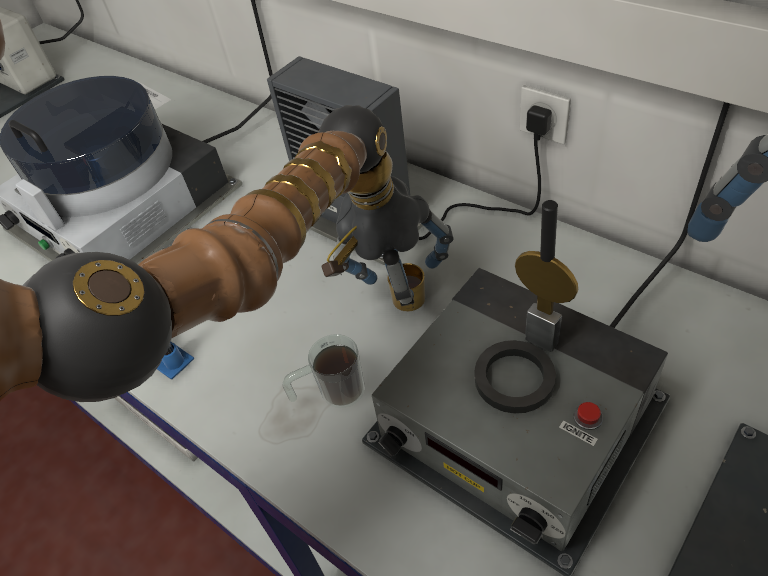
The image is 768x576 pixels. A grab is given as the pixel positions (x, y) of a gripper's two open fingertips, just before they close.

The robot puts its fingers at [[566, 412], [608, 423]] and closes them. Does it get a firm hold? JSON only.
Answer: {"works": true}

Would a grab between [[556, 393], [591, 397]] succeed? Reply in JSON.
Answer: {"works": false, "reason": "misses"}

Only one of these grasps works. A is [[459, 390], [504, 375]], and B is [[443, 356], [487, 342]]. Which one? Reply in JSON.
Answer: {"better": "A", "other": "misses"}

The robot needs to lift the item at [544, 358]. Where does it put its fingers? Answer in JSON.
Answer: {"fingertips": [[466, 373], [496, 376]]}

